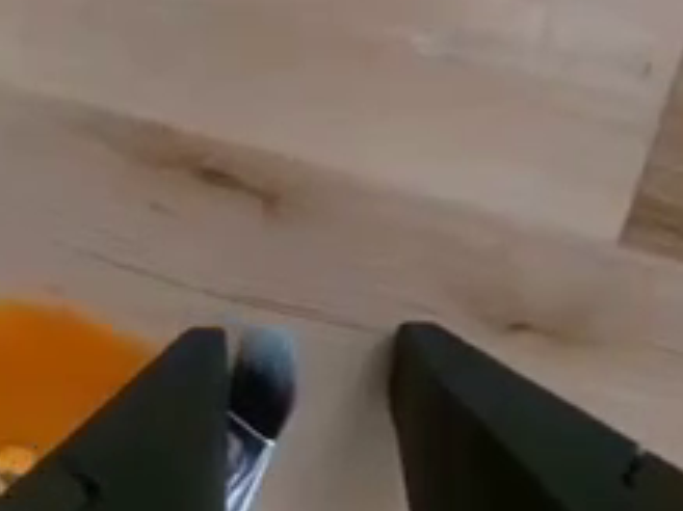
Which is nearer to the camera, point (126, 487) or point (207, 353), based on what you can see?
point (126, 487)

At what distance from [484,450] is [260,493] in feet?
0.136

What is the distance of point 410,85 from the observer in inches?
4.03

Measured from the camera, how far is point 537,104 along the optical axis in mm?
103

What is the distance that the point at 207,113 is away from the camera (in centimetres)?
10.3

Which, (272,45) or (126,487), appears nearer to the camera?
(126,487)

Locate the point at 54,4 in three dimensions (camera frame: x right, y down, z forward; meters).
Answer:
(-0.029, -0.026, 0.099)

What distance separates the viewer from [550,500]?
0.231ft

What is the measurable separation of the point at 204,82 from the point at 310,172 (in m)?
0.014

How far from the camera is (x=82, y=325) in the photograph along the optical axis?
0.108m

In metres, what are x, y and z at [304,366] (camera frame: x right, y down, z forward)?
(-0.004, 0.012, 0.111)

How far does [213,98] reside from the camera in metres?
0.102

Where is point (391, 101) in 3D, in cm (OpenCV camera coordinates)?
(0.5, -1.6, 10.3)

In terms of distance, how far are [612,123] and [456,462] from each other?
0.129 feet

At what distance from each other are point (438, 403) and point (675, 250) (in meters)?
0.034

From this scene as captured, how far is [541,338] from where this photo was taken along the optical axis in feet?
0.363

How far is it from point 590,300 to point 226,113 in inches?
1.69

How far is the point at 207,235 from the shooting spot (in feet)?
0.348

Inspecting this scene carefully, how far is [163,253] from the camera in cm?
10.7
